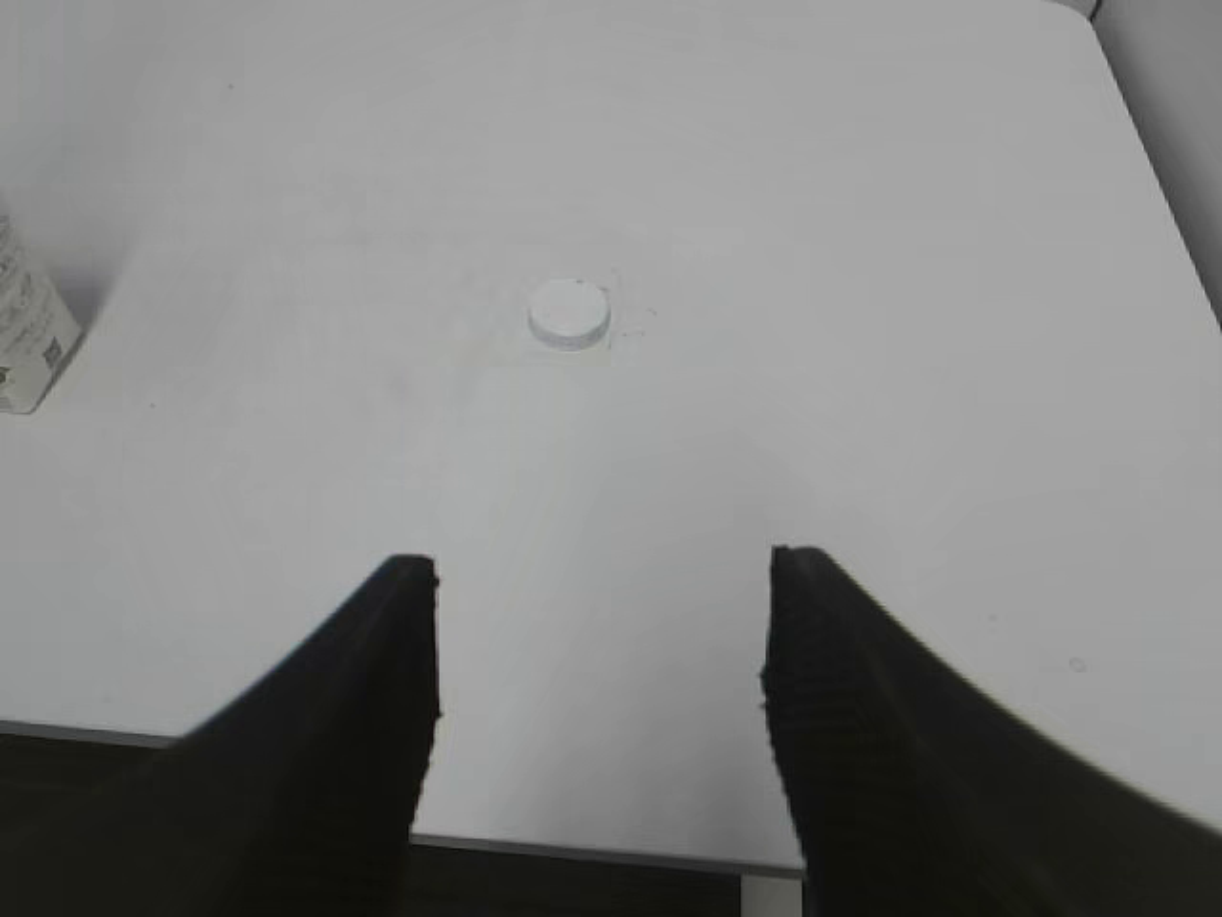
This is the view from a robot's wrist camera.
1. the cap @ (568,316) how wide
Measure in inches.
About 1.5 inches
